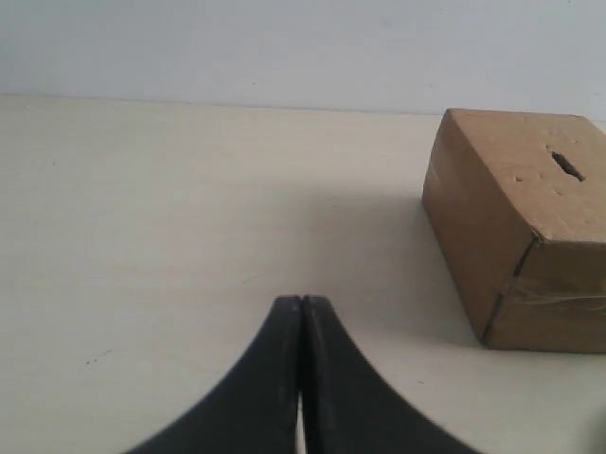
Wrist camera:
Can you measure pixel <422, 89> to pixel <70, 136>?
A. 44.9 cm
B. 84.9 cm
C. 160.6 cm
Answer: A. 44.9 cm
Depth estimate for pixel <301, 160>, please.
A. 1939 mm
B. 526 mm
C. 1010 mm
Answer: B. 526 mm
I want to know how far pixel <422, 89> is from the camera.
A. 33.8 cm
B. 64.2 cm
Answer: B. 64.2 cm
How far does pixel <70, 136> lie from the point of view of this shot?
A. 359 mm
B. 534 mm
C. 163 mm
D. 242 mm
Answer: B. 534 mm
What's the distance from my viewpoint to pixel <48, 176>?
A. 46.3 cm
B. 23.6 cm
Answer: A. 46.3 cm
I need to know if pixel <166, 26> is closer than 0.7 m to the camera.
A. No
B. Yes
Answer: B. Yes
